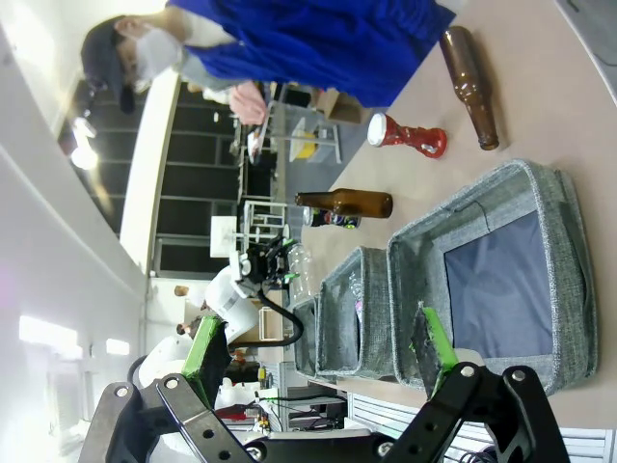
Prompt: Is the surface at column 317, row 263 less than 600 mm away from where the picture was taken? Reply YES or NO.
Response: NO

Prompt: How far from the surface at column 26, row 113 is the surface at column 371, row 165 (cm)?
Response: 234.0

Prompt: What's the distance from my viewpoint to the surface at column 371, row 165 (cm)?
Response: 79.5

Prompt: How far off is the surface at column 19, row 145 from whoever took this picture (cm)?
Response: 169.9

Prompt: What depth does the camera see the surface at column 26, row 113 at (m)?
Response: 1.711

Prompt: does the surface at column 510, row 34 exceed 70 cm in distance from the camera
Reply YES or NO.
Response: NO

